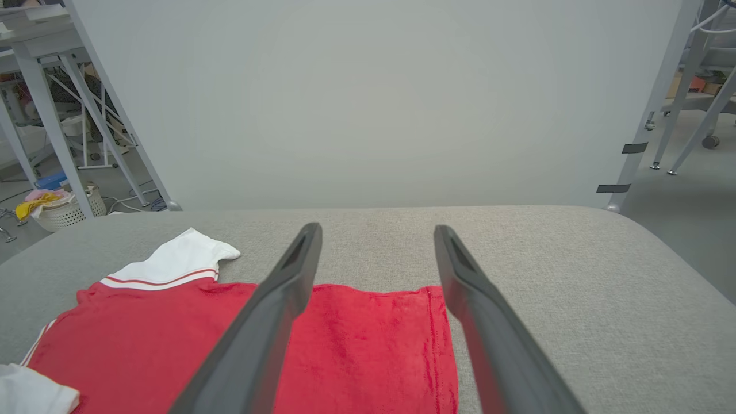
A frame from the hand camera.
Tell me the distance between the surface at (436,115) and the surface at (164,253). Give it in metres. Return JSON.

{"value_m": 0.535}

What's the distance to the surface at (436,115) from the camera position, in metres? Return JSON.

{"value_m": 0.579}

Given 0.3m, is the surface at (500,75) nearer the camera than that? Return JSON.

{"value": false}

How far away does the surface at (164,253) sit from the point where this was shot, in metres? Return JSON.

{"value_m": 0.401}

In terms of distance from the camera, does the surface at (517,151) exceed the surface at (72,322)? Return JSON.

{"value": true}

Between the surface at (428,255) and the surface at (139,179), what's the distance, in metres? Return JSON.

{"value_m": 2.107}

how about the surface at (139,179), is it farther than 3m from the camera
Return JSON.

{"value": false}

